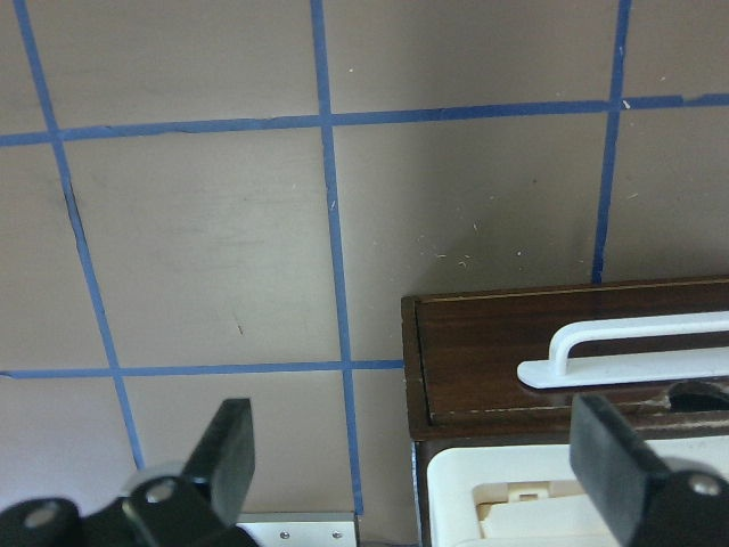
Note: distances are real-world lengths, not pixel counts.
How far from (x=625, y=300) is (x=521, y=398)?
178mm

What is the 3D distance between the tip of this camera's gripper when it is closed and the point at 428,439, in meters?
0.164

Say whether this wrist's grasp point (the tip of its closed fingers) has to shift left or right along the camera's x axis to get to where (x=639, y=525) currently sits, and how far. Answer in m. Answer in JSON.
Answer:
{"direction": "right", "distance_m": 0.028}

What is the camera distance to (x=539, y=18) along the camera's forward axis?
417 mm

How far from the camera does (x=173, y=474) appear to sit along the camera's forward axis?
0.354 feet

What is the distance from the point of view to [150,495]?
0.096 m

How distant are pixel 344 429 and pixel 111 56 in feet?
1.341

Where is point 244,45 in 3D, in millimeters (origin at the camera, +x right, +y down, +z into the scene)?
(-105, -185, 432)

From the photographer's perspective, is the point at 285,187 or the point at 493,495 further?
the point at 285,187

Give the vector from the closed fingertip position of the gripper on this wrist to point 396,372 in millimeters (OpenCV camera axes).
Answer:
(12, 61, 373)

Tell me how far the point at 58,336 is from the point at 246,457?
488 millimetres

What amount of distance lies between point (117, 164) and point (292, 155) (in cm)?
15.6

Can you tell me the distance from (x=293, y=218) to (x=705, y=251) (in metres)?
0.372

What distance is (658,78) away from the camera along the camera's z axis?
0.428m

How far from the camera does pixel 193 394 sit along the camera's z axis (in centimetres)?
55.2

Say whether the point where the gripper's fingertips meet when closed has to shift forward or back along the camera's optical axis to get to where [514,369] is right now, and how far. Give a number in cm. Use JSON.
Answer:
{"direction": "forward", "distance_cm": 20.9}

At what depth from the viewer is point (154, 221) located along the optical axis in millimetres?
488

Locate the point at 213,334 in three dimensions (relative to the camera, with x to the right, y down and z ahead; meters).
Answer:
(-0.158, 0.062, 0.526)

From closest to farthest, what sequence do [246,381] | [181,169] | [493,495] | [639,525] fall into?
1. [639,525]
2. [493,495]
3. [181,169]
4. [246,381]

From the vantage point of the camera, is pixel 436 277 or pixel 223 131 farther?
pixel 436 277

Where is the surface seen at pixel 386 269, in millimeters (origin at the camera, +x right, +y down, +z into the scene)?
(12, -2, 495)

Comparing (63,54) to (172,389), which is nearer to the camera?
(63,54)

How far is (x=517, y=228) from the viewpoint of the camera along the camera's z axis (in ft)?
1.560

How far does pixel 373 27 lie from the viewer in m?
0.424

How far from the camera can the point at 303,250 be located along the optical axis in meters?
0.492

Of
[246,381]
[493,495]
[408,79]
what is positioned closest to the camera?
[493,495]

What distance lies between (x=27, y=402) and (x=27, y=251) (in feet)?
0.573
